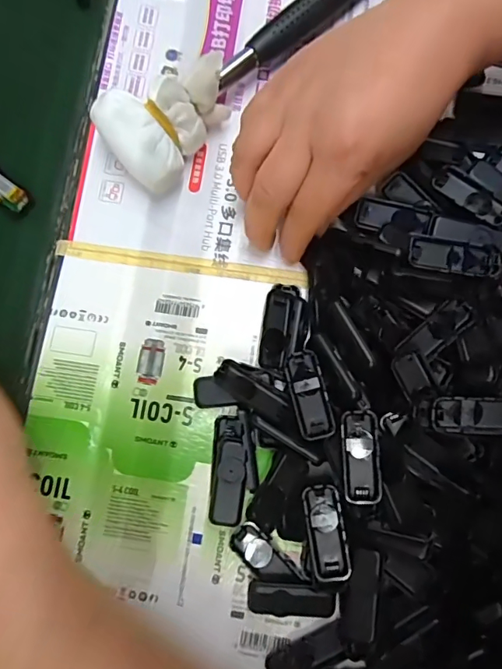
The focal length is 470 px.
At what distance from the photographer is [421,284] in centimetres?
26.0

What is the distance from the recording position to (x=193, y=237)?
29.0 cm

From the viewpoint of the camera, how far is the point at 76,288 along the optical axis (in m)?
0.285

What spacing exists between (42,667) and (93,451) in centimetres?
11.2

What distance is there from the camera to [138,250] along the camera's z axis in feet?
0.948

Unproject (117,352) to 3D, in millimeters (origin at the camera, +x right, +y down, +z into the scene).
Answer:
(-79, 10, 279)

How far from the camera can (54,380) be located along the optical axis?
275mm

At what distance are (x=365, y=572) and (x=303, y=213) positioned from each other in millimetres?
187

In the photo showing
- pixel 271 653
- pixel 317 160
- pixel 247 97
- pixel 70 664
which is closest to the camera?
pixel 70 664

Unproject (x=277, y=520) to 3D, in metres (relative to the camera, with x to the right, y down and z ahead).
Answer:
(0.014, 0.102, 0.259)

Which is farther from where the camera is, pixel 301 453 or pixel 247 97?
pixel 247 97

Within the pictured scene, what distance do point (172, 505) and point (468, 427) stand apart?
164 millimetres

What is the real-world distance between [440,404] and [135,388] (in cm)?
16.8

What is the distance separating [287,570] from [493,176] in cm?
25.5

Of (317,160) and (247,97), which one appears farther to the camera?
(247,97)

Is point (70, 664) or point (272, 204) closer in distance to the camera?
point (70, 664)

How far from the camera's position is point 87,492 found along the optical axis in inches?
10.48

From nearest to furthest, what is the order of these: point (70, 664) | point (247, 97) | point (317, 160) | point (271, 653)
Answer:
point (70, 664)
point (317, 160)
point (271, 653)
point (247, 97)

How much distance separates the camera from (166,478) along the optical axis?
0.267 meters

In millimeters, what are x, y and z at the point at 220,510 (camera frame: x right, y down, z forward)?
(-16, 95, 255)

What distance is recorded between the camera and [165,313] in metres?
0.283

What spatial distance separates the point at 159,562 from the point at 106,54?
315 millimetres

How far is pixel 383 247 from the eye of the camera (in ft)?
0.840
